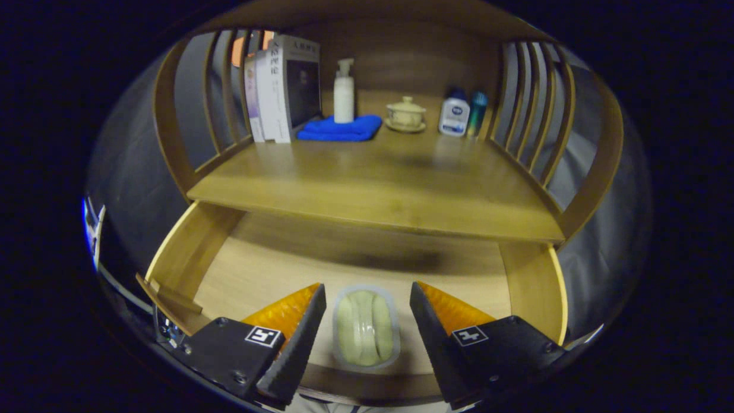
The distance from the camera to the countertop at x=372, y=183 is 0.208 m.
Seen from the camera, the drawer at x=235, y=261 lies at a depth of 0.244 m.
Looking through the camera, the spot at x=521, y=205 is about 0.180 m away.
The camera is separated from the spot at x=332, y=339 by 0.165 m.
